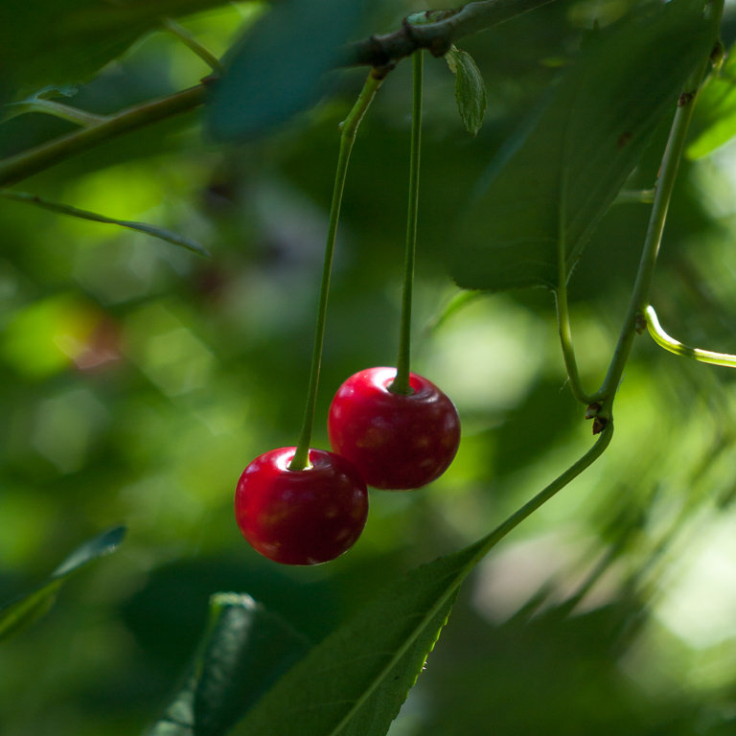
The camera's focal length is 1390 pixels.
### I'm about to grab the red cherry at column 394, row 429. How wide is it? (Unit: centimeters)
2.1 cm

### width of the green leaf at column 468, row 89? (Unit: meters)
0.004 m

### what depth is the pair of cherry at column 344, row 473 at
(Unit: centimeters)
21.6 cm

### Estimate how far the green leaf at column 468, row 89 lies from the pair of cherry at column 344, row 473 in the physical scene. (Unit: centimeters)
6.1 cm

